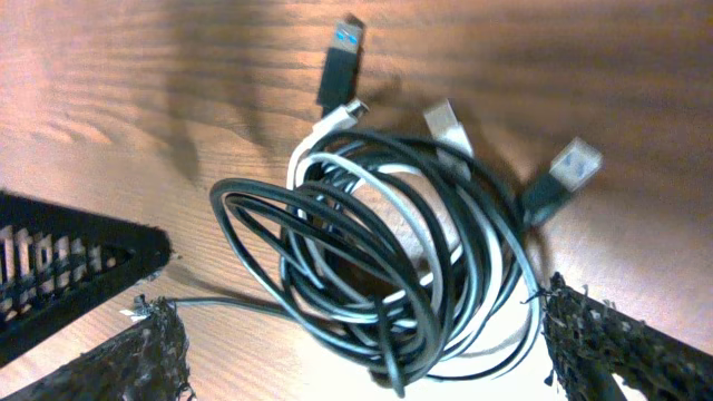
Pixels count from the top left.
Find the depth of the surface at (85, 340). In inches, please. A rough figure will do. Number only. 12
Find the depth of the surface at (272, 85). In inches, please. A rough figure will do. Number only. 8
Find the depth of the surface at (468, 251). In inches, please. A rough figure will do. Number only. 5
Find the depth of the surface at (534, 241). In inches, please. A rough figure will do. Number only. 6
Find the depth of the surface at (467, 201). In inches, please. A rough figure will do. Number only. 5
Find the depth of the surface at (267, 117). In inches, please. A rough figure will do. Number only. 8
